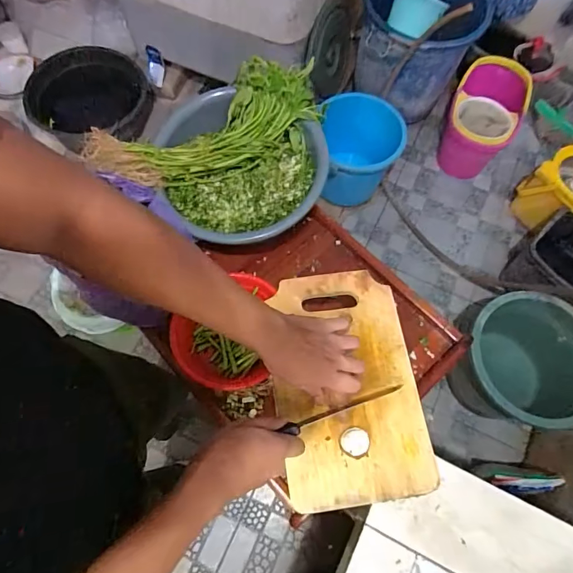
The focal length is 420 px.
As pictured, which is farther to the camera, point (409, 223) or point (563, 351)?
point (409, 223)

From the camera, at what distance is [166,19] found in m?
1.53

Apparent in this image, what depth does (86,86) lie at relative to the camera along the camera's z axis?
5.122ft

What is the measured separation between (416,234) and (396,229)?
74mm

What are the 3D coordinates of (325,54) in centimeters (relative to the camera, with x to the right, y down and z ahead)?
(13.4, -80.4, 147.1)

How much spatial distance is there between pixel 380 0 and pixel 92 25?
1.13 m

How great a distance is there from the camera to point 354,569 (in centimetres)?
58.0

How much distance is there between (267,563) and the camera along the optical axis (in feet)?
3.77

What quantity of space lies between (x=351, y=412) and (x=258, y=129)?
519 millimetres

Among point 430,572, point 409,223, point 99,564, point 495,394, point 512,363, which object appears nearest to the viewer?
point 99,564

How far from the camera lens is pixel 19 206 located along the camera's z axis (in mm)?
252

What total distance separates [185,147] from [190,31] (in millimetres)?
1064

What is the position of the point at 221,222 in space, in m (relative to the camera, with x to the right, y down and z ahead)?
(-0.118, -0.115, 0.761)

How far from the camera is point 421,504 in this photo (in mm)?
608

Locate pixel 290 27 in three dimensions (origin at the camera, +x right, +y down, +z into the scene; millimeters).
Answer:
(12, -774, 1264)

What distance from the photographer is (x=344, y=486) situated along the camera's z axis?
50.4 centimetres

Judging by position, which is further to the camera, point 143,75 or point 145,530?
point 143,75

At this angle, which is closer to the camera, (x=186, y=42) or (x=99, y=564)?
(x=99, y=564)

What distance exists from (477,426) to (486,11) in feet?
4.17

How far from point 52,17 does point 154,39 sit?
1.883 ft

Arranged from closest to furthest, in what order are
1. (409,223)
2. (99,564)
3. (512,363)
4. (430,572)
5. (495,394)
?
(99,564), (430,572), (495,394), (512,363), (409,223)

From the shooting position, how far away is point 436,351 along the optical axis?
786 mm

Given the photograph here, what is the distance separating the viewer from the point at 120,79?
156.7cm
